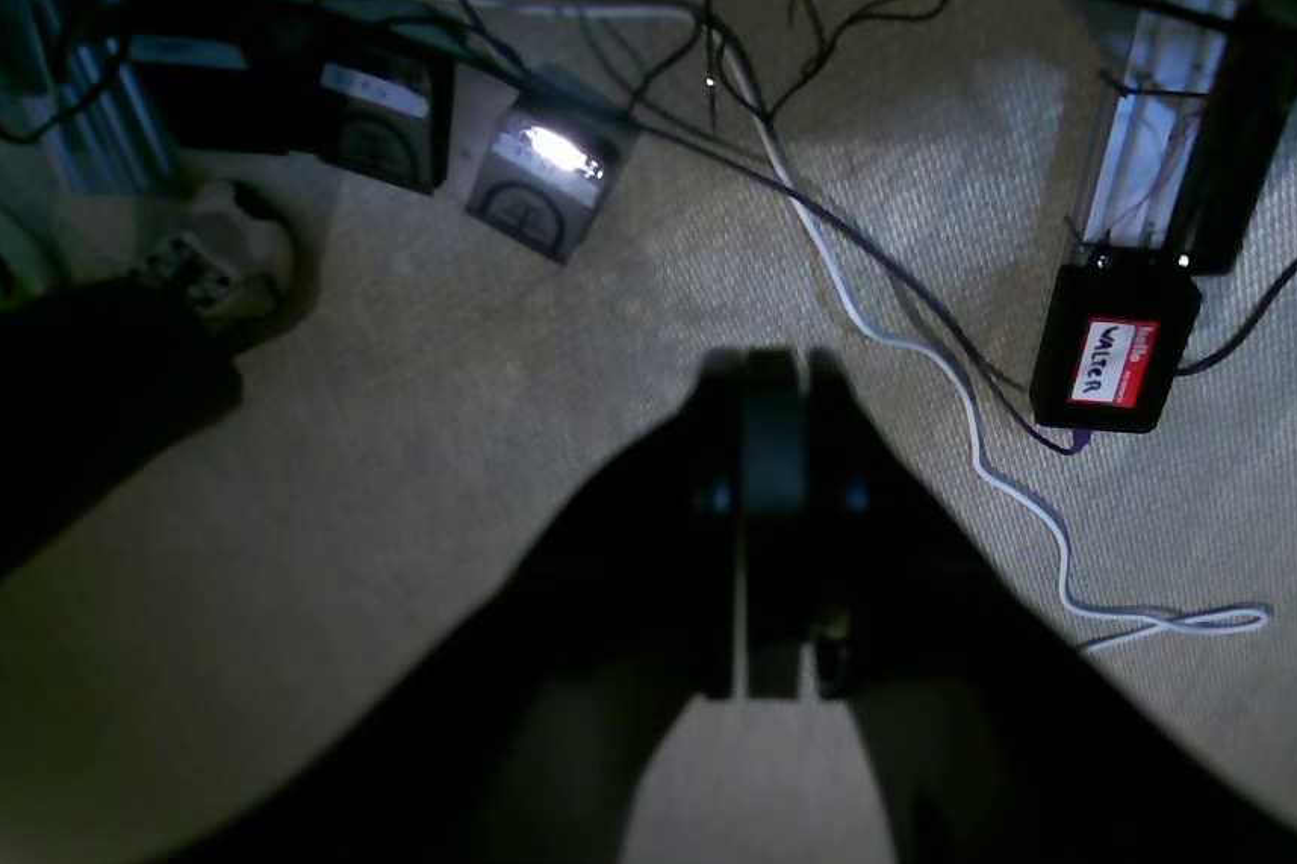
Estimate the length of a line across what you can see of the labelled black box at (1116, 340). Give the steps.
Physical span ≈ 13.2 cm
Opposite edges: (1096, 429), (1135, 258)
Span in the image = sqrt((1135 - 1096)^2 + (429 - 258)^2) = 175 px
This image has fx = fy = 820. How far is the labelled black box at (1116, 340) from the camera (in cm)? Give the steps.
Distance from the camera = focal length * physical span / span in the image = 820 * 13.2 / 175 = 61.9 cm
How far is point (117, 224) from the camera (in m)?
0.687
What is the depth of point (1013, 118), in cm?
58.5
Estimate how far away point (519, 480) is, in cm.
82.8
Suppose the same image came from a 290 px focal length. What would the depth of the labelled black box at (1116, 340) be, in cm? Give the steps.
Distance from the camera = focal length * physical span / span in the image = 290 * 13.2 / 175 = 21.9 cm
